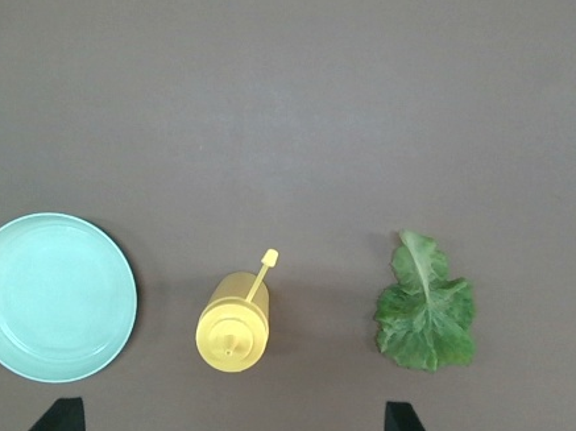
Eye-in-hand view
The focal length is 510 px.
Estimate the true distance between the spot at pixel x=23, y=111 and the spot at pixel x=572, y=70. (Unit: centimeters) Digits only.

63.3

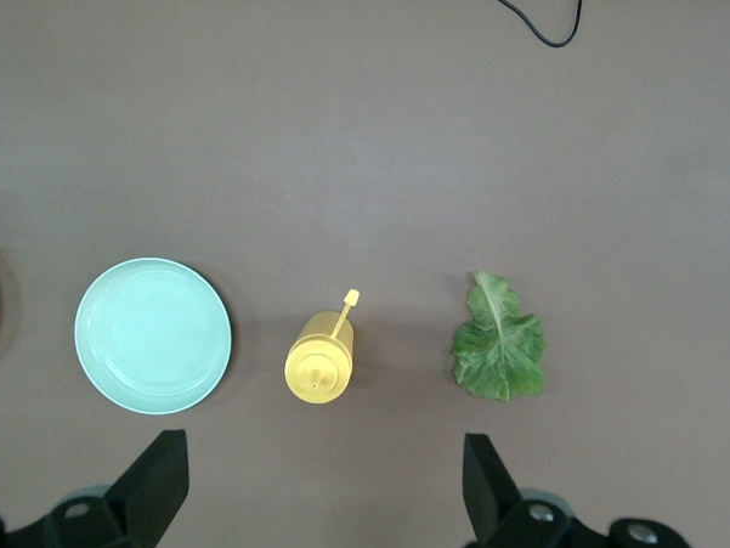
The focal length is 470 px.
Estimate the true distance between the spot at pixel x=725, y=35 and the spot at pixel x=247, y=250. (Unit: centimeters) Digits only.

63.6

